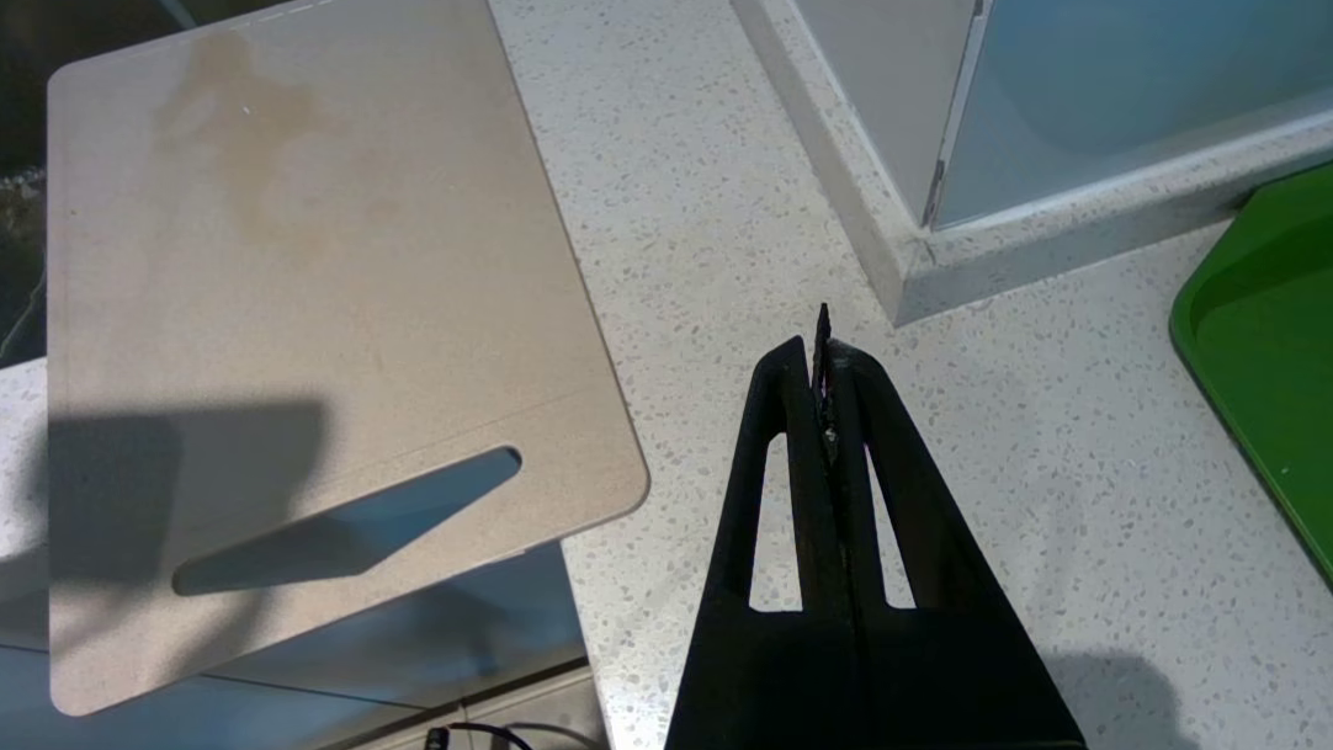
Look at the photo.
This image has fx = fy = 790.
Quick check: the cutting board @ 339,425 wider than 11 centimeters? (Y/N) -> Y
